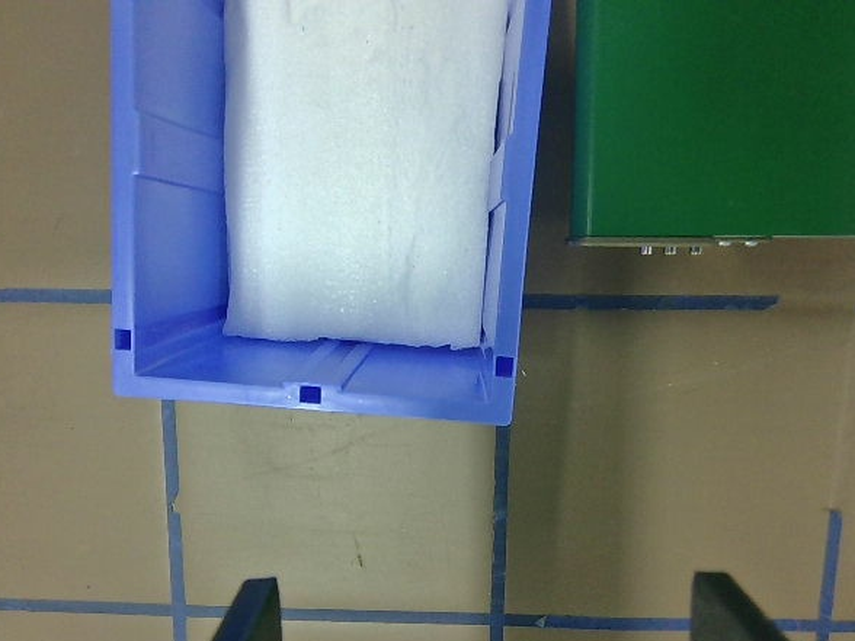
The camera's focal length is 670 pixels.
Question: How far forward until the jaws are level with the blue bin at (165, 218) in cm? Roughly is fine. Just the number.
Answer: 21

Question: How far forward until the jaws are level with the green belt at (730, 118) in cm? Roughly is fine. Just the number.
Answer: 23

Question: From the wrist camera, does the blue bin at (165, 218) show up left or right of the gripper?
Answer: left

